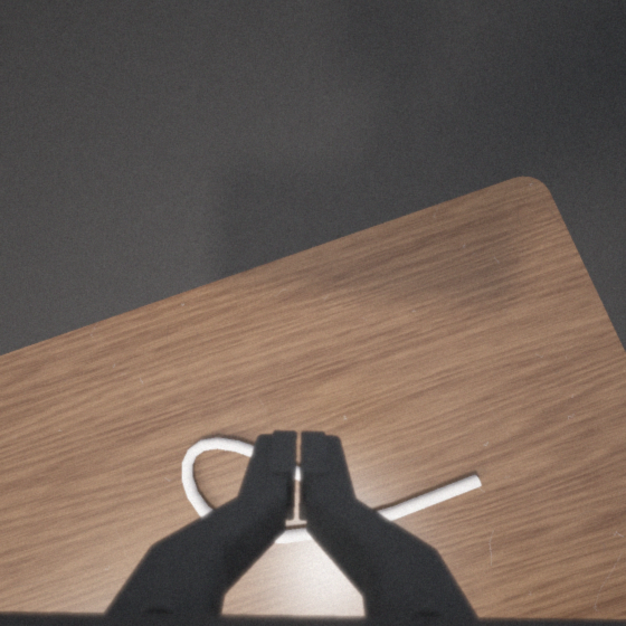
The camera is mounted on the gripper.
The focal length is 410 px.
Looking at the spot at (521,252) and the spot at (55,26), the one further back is the spot at (55,26).
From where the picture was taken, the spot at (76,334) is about 11.2 in away.
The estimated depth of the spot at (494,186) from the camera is 10.8 in.
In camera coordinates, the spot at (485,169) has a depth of 10.9 in.
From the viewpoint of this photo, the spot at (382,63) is 11.7 in away.
